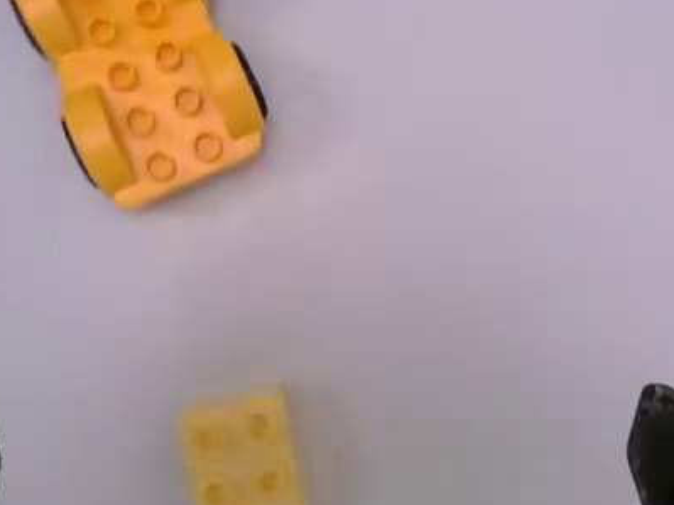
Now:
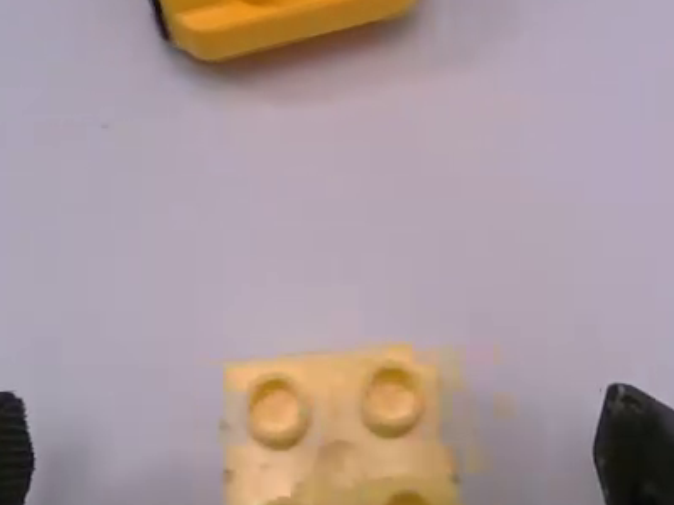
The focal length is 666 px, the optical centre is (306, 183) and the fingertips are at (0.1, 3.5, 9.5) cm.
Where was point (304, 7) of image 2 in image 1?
[193, 178]
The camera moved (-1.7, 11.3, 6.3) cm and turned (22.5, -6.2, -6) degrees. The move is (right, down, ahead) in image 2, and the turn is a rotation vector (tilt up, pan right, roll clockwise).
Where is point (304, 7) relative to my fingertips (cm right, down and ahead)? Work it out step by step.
Same point in image 1: (193, 178)
Lens distortion: small
With the camera's turn undone = (193, 178) rotated by (-22.5, 6.2, 6) degrees = (248, 442)
Parallax in y = 442 - 7 = 435 px
Pixels from centre = 442 - 183 = 259 px
Depth = (focal length · move down - pixels from centre · move ahead) / parallax = (666 · 11.3 - 259 · 6.3) / 435 = (7525.8 - 1631.7) / 435 = 5894.1 / 435 = 13.5 cm
Right of the camera = (x - centre x) · depth / focal length = (304 - 306) · 13.5 / 666 = 0.0 cm
Down from the camera = (y - centre y) · depth / focal length = (7 - 183) · 13.5 / 666 = -3.6 cm
Offset = (right, down, depth) - fingertips = (0.0, -3.6, 13.5) - (0.1, 3.5, 9.5) = (-0.1, -7.1, 4.0) cm
Is that point where the fingertips would close? no
